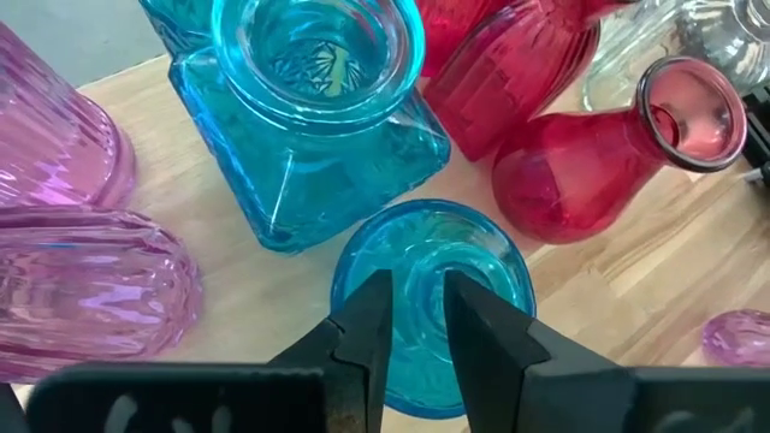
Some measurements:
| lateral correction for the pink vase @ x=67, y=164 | left 136 mm |
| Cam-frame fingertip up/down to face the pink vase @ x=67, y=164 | up |
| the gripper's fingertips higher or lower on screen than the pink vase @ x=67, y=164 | lower |
